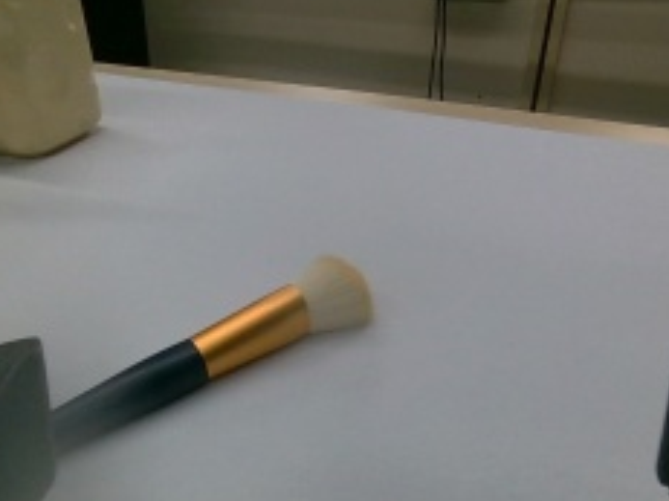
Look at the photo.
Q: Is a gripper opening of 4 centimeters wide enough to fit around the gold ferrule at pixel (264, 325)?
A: yes
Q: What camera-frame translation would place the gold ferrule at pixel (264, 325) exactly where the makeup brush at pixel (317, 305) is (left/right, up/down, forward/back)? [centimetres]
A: 2.0 centimeters right, then 0.8 centimeters up, then 0.9 centimeters forward
